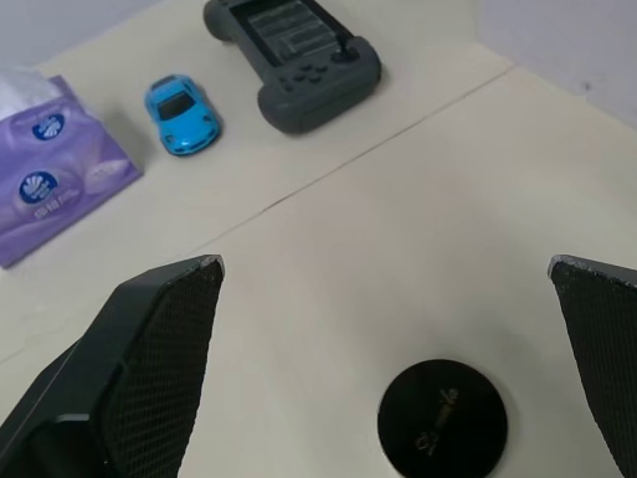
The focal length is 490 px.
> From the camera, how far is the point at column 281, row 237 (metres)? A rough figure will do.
Estimated at 0.30 m.
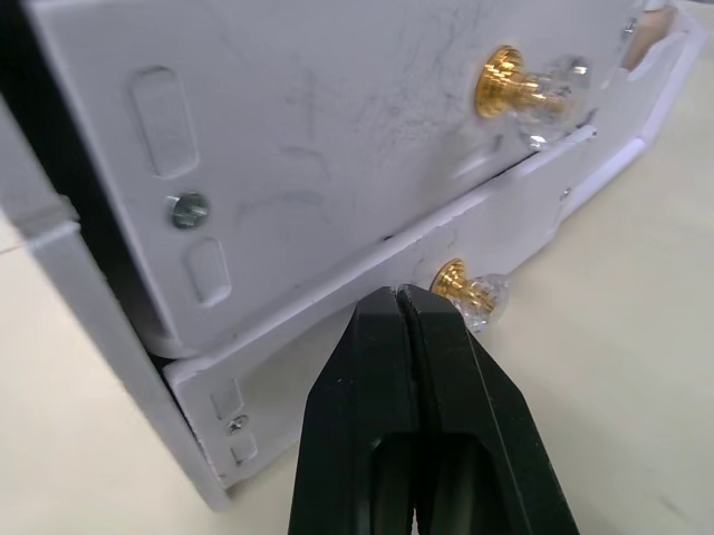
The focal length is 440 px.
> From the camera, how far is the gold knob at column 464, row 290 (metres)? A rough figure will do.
Estimated at 0.11 m.
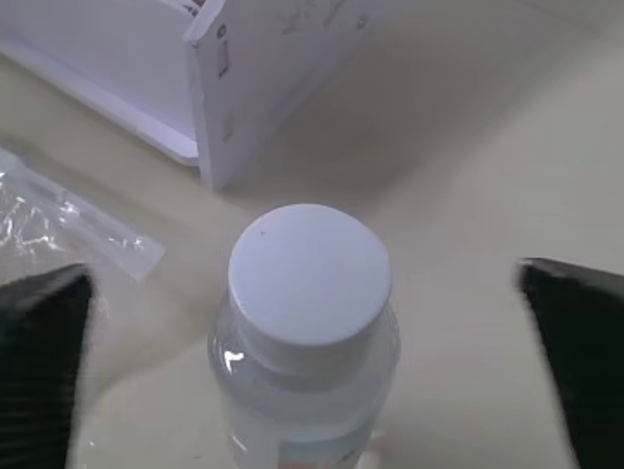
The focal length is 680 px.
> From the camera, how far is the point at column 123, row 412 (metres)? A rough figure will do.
Estimated at 0.18 m.
